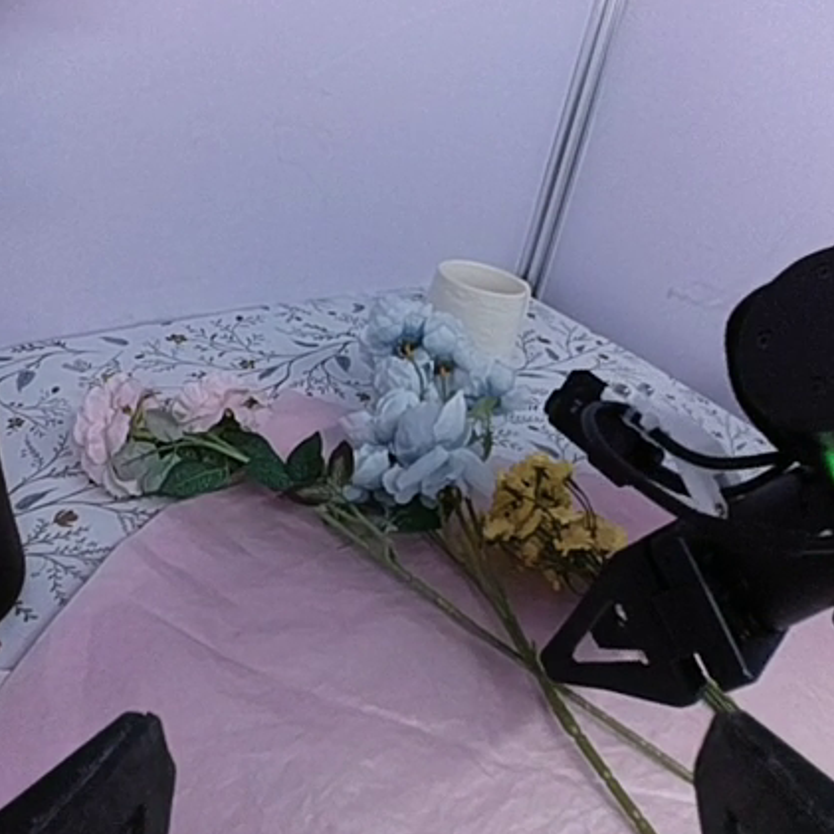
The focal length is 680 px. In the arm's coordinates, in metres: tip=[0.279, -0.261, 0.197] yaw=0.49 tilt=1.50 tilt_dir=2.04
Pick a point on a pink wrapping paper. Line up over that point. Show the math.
Pink wrapping paper: at (361, 749)
Spot straight below the gripper: below the picture
Offset right in the picture: about 0.012 m
Offset up in the picture: about 0.116 m
Picture right, in the arm's axes = (cos(yaw), sin(yaw)) = (cos(0.49), sin(0.49)) = (0.882, 0.471)
Picture up, in the arm's axes = (-sin(yaw), cos(yaw)) = (-0.471, 0.882)
Move = offset right * picture right + offset up * picture up = 0.012 * (0.882, 0.471) + 0.116 * (-0.471, 0.882) = (-0.044, 0.108) m
New position = tip + move = (0.279, -0.261) + (-0.044, 0.108) = (0.235, -0.153) m
Length of the move = sqrt((-0.044)^2 + 0.108^2) = 0.117 m
Lined up to begin with (within 0.02 m)? 0.117 >= 0.02, so no
